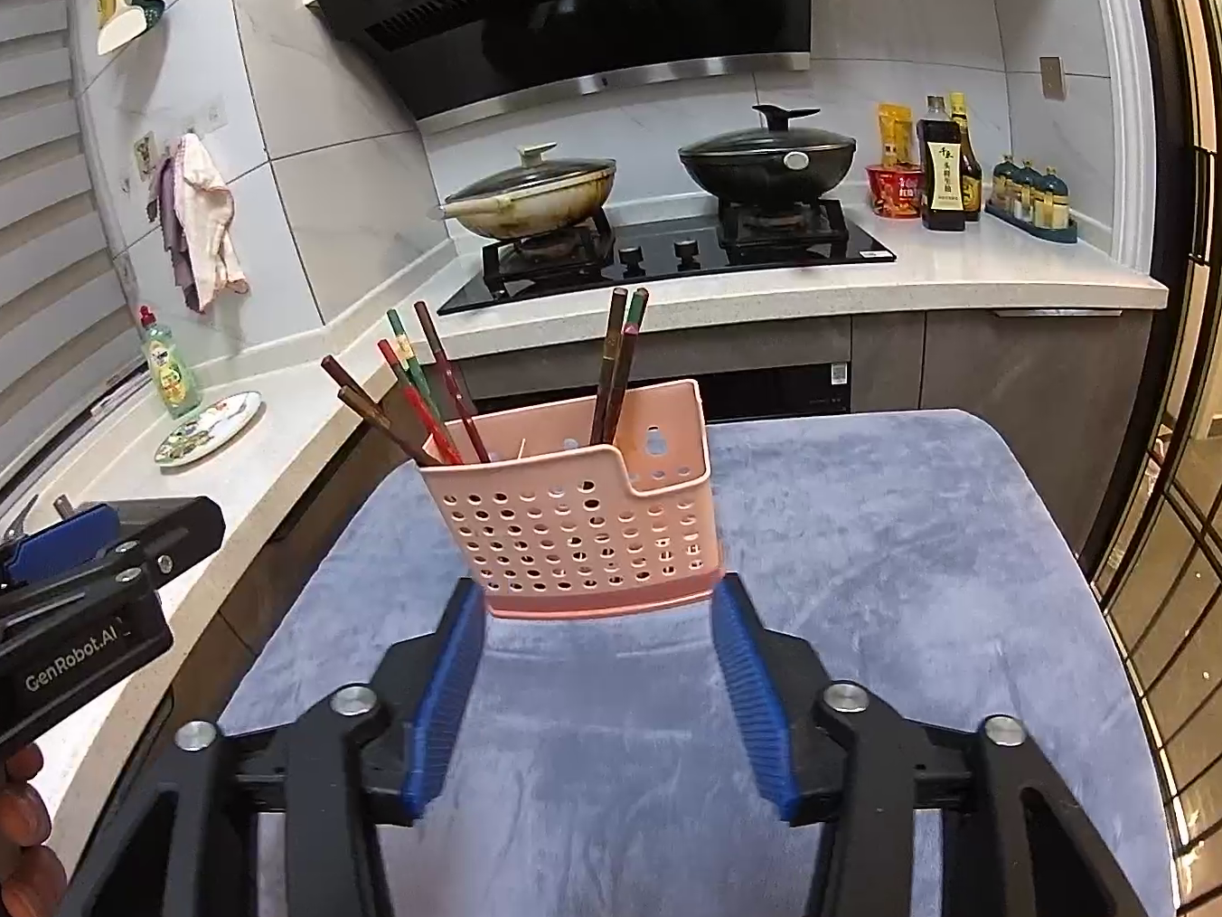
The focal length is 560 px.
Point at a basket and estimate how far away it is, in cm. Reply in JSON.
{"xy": [567, 529], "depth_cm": 36.3}
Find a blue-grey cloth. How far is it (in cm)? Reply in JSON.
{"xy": [602, 864], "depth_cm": 24.7}
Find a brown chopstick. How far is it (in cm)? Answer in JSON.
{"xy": [351, 394], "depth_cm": 30.0}
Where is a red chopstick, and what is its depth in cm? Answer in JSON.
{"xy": [411, 394], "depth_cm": 37.7}
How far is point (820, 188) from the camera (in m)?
0.822
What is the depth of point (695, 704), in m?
0.323
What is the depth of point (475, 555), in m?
0.392
